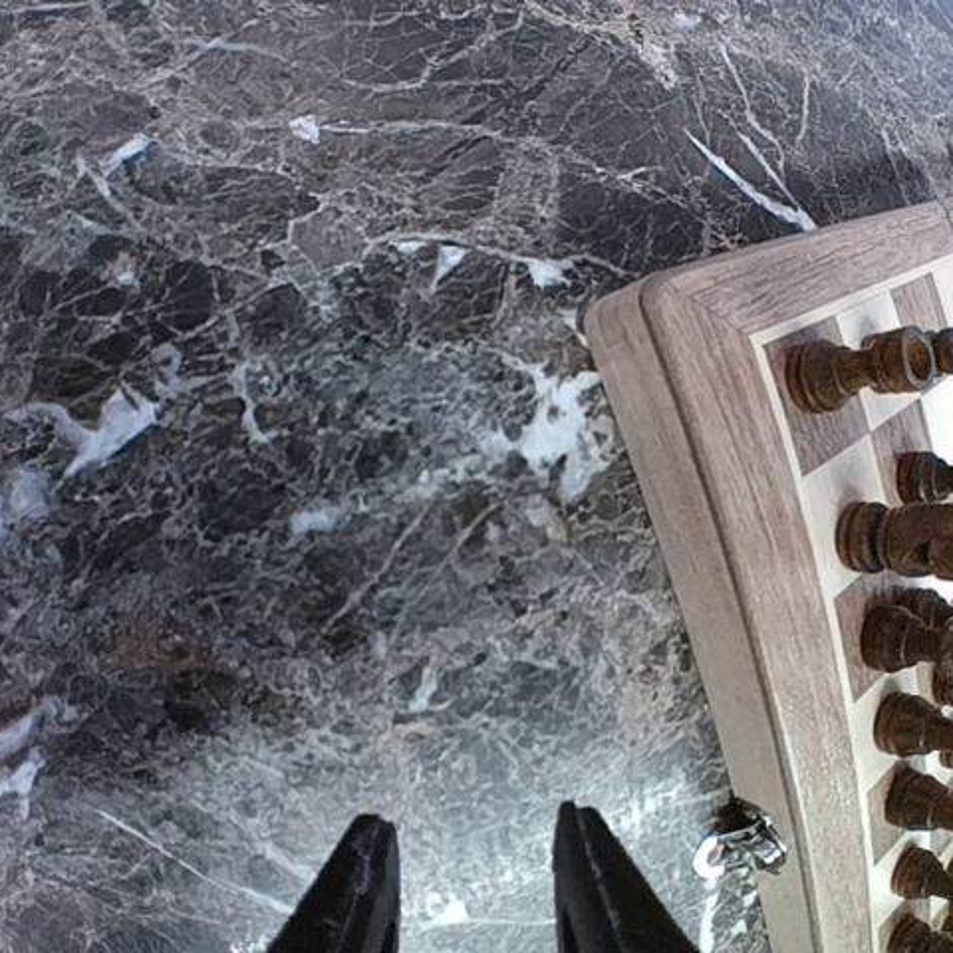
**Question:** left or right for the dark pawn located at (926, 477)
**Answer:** right

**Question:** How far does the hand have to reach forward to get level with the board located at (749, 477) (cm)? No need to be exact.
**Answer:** about 6 centimetres

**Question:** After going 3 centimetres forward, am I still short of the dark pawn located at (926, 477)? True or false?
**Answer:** true

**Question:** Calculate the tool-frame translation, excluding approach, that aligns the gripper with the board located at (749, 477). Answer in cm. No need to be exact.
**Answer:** right: 6 centimetres, up: 3 centimetres

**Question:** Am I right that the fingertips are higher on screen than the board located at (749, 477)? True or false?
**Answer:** false

